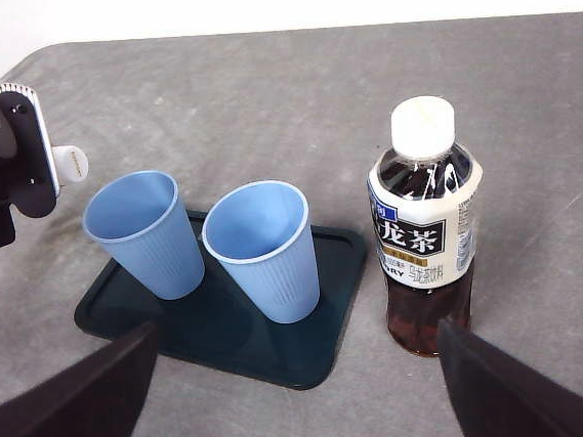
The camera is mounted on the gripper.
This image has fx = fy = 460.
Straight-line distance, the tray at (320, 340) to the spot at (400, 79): 380 mm.
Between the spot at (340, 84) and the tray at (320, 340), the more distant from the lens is the spot at (340, 84).
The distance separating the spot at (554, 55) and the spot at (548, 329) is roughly 378 mm.
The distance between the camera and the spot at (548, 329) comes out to 348 mm.
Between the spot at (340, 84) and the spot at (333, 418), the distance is 439 mm.
